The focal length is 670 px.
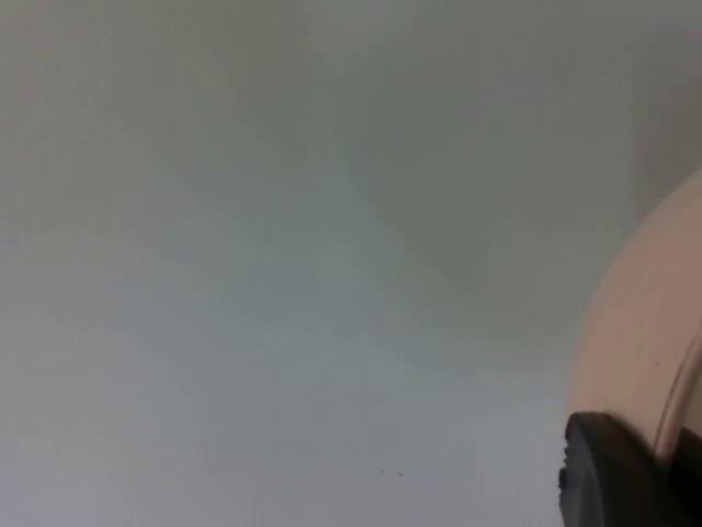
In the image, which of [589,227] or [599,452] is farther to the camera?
[589,227]

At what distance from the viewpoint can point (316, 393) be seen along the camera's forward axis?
269 mm

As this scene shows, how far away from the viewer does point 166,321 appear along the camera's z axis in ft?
0.868

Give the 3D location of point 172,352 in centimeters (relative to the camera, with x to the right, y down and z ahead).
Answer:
(-7.2, 3.1, 26.7)

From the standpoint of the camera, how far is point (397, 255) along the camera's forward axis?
0.851 feet

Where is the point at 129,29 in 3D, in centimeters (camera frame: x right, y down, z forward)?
(-8.2, -9.0, 24.7)

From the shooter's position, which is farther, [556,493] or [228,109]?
[556,493]

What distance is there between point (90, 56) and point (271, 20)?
0.222 feet

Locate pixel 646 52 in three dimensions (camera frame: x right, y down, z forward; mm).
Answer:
(106, -81, 247)

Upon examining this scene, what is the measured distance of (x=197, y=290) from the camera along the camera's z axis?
0.262 meters

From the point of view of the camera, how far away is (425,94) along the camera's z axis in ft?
0.820

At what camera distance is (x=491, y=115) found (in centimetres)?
25.1

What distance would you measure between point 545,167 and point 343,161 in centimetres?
7.6

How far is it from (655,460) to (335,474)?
0.625 ft

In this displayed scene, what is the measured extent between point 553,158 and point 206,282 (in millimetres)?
140

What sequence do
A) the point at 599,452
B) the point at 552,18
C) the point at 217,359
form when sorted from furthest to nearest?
the point at 217,359 > the point at 552,18 > the point at 599,452

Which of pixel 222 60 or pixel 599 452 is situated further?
pixel 222 60

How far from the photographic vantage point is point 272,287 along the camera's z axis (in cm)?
26.2

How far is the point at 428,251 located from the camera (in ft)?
0.850

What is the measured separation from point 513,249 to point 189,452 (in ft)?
0.500

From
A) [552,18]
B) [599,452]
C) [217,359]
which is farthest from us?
[217,359]

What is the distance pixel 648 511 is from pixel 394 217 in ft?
0.594

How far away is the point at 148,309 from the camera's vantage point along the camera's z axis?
0.264 metres
